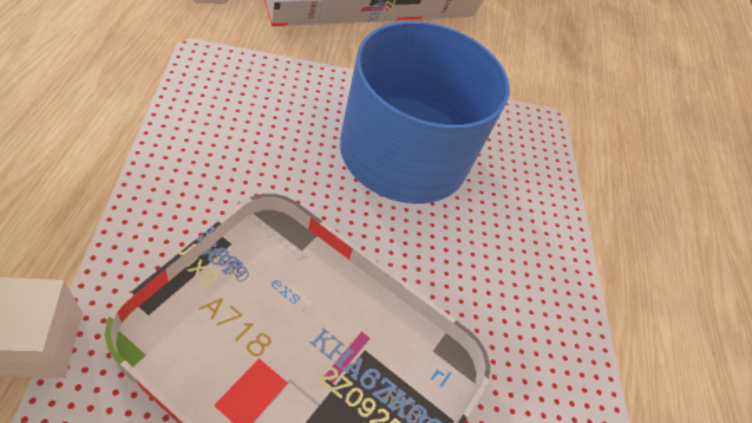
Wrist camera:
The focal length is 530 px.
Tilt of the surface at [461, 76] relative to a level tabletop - 90 degrees
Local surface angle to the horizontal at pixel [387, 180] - 90 degrees
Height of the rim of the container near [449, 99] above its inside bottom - 5.7 cm
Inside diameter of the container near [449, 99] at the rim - 8.3 cm
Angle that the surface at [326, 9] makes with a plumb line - 14 degrees
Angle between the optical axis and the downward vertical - 38 degrees
